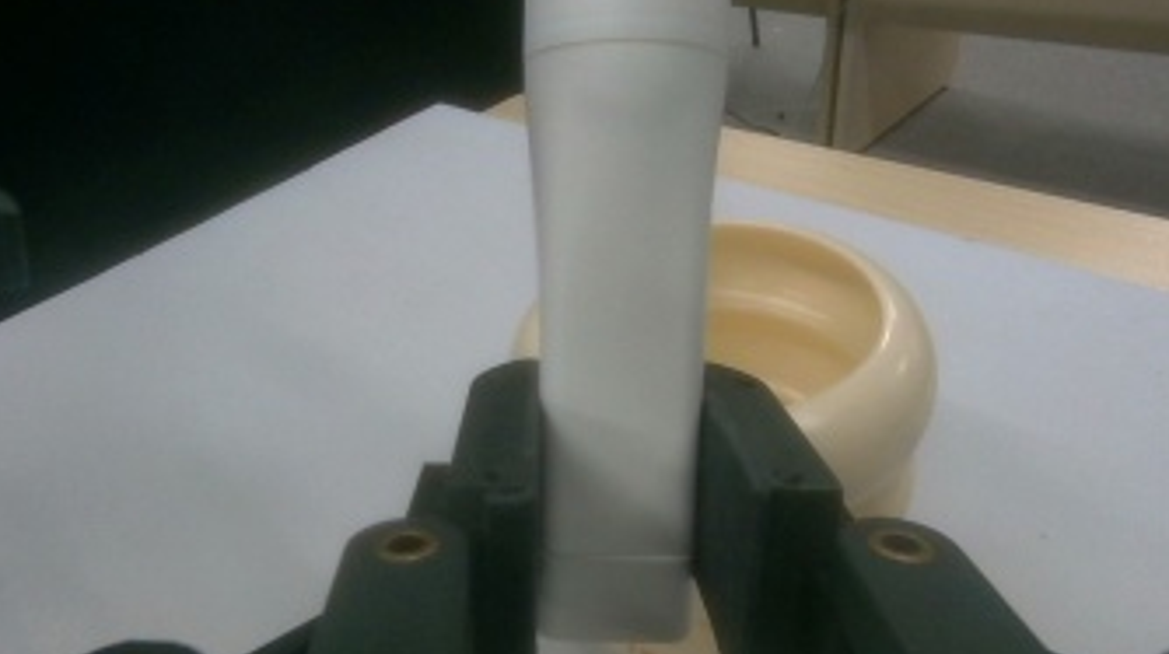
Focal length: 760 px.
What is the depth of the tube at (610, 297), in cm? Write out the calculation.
Real size ≈ 1.9 cm
Endpoints: (540, 297), (705, 297)
Size in the image = 705 − 540 = 165 px
Depth = focal length × real size ÷ size in the image = 760 × 1.9 ÷ 165 = 8.8 cm
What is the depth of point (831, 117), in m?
1.690
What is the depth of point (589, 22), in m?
0.080
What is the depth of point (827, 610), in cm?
7.3
